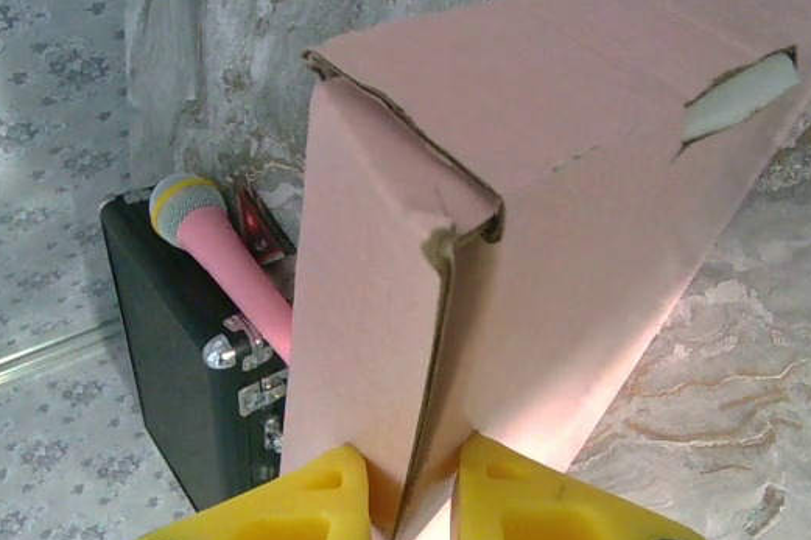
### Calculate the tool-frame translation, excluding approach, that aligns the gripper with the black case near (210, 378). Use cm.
Left: 12.7 centimetres, then down: 17.0 centimetres

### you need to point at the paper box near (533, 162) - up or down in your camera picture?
Up

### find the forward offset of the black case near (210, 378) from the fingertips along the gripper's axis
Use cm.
Approx. 24.8 centimetres

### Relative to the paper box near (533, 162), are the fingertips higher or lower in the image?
Lower

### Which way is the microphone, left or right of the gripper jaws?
Left

